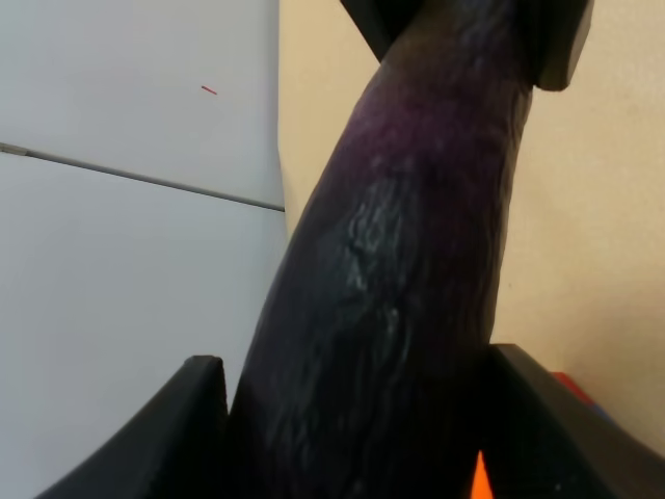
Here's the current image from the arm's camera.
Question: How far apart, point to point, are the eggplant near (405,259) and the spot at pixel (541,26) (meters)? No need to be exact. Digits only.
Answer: 0.06

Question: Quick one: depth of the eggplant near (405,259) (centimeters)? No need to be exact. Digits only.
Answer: 9

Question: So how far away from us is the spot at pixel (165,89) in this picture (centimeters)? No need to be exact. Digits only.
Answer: 41

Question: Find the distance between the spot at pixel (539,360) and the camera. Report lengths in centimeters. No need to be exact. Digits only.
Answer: 27

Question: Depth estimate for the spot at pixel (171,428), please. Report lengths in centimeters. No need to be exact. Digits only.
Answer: 8

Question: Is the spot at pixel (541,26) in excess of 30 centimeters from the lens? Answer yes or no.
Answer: No.

